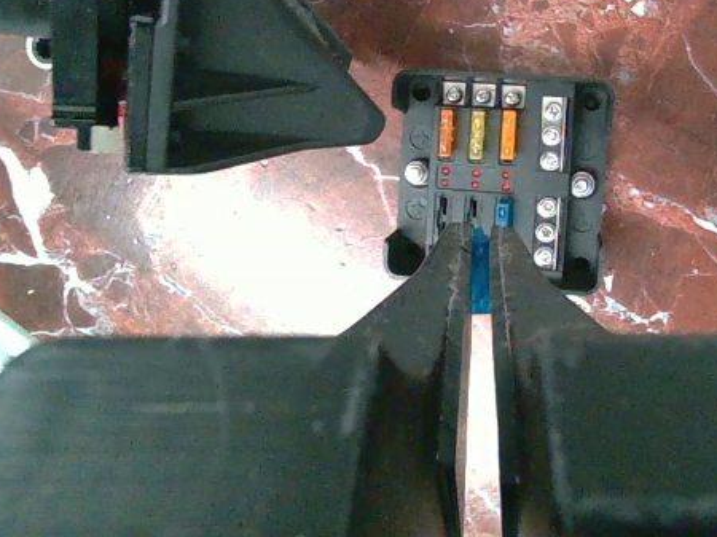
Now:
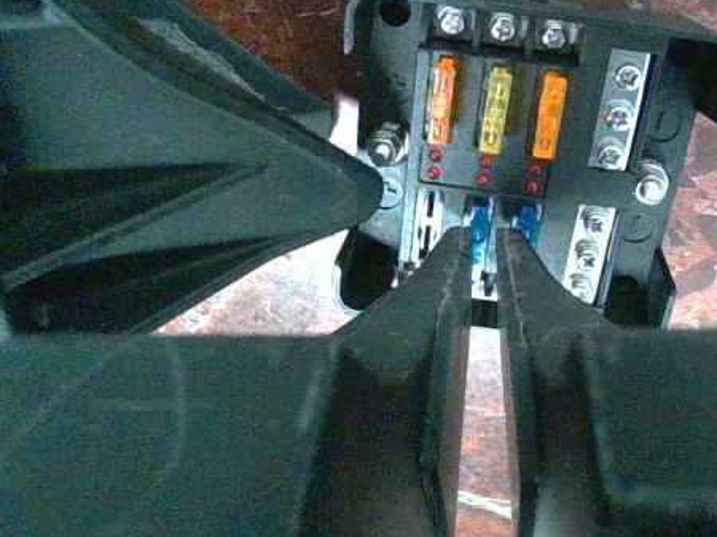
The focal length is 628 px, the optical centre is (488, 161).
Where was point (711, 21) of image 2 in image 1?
[540, 18]
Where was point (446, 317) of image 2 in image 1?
on the gripper
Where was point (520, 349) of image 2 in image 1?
on the gripper
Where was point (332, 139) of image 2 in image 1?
hidden
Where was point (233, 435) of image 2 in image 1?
on the gripper
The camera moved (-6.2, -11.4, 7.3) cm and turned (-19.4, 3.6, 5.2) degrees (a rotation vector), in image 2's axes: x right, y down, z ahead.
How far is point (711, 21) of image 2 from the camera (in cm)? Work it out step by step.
In image 1: (540, 18)
Lens distortion: small
With the camera's turn undone = (540, 18) rotated by (19.4, -3.6, -5.2) degrees = (479, -237)
Shift in y = -237 - 21 = -258 px
Pixels from centre = -237 - 161 = -398 px
Depth = (focal length * move down - pixels from centre * move ahead) / shift = (628 * (-11.4) - (-398) * 7.3) / (-258) = (-7159.2 - (-2905.4)) / (-258) = -4253.8 / (-258) = 16.5 cm
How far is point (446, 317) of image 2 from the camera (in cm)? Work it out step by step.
In image 1: it moves with the camera, so can't triangulate
Depth: about 8.9 cm
